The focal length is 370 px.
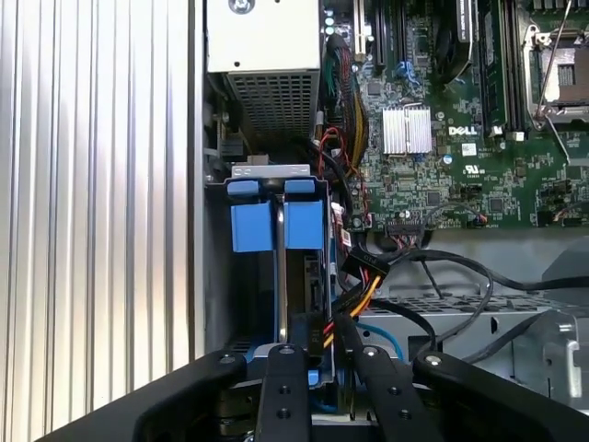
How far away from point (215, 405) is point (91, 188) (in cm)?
33.6

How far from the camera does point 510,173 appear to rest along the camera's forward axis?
33.8 centimetres

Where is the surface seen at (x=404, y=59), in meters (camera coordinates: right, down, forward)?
(0.103, -0.157, 0.341)

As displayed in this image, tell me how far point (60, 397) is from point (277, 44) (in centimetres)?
38.6

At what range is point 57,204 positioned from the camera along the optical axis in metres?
0.369

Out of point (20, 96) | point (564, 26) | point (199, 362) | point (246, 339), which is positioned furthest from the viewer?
point (20, 96)

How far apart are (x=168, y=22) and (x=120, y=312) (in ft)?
0.994

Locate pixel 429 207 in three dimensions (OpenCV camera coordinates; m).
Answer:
(0.125, -0.017, 0.338)

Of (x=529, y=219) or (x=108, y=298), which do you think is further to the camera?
(x=108, y=298)

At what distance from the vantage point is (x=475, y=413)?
3.60 inches

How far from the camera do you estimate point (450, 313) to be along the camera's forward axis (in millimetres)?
256

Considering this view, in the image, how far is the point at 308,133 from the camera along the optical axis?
0.315m

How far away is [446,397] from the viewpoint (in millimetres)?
99

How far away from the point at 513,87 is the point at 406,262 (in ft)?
0.636

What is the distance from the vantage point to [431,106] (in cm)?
34.3

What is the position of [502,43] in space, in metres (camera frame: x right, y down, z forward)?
(0.184, -0.162, 0.320)

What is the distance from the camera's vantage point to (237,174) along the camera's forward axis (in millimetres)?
205

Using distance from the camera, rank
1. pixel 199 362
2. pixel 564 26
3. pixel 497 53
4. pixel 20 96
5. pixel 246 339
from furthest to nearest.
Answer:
pixel 20 96, pixel 564 26, pixel 497 53, pixel 246 339, pixel 199 362

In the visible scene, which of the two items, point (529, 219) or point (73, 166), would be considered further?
point (73, 166)

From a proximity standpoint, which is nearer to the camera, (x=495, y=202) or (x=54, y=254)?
(x=495, y=202)

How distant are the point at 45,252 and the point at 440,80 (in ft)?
1.370

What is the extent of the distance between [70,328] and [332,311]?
296 millimetres

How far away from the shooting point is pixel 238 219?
0.667 ft
